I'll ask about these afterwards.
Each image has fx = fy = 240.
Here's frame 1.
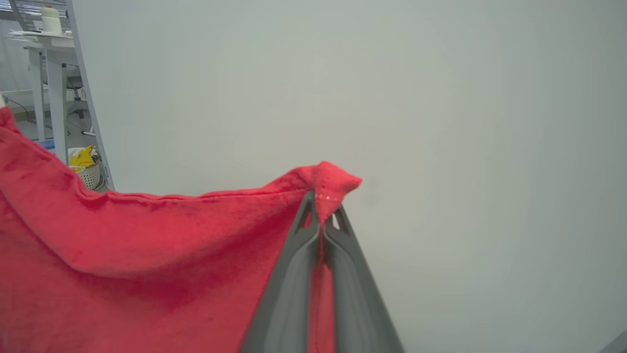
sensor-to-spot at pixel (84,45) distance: 21 in
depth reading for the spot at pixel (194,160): 21 in
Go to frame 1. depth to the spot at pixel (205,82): 18 in
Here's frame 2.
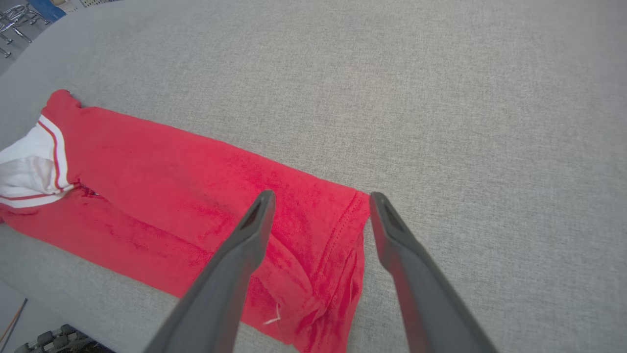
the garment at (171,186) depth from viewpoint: 9 in
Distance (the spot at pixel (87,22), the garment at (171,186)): 18 in
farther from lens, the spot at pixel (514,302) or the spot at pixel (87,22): The spot at pixel (87,22)
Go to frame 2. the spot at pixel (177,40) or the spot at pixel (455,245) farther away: The spot at pixel (177,40)
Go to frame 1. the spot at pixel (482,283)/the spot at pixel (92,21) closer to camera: The spot at pixel (482,283)
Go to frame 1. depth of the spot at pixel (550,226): 13 in
